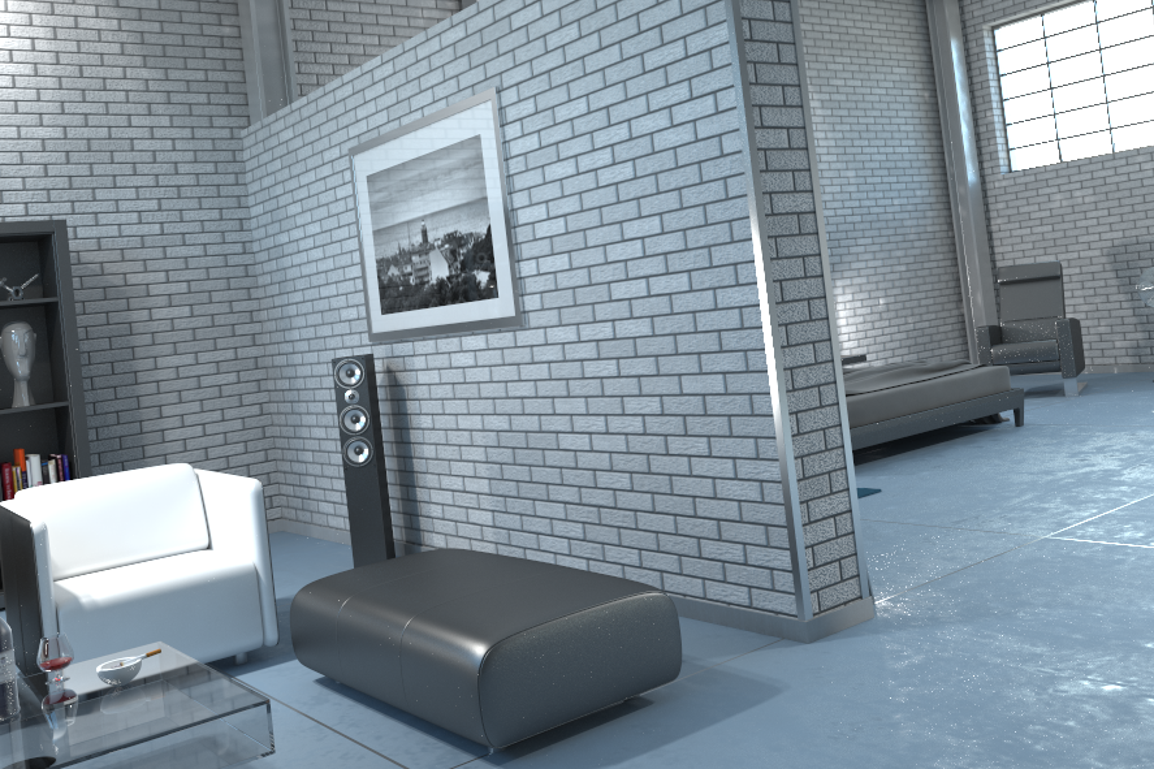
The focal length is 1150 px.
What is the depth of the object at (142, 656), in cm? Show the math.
Edge pixels: (115, 664), (160, 651)
Physical size ≈ 12.5 cm
Size in pixels = √((160 - 115)² + (664 - 651)²) = 47 px
Distance = focal length × physical size / size in pixels = 1150 × 12.5 / 47 = 305.9 cm
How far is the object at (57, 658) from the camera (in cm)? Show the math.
Edge pixels: (55, 634), (55, 674)
Physical size ≈ 11.0 cm
Size in pixels = 674 - 634 = 40 px
Distance = focal length × physical size / size in pixels = 1150 × 11.0 / 40 = 316.2 cm
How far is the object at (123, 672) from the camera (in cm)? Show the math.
Edge pixels: (96, 668), (144, 658)
Physical size ≈ 12.9 cm
Size in pixels = √((144 - 96)² + (668 - 658)²) = 49 px
Distance = focal length × physical size / size in pixels = 1150 × 12.9 / 49 = 302.8 cm
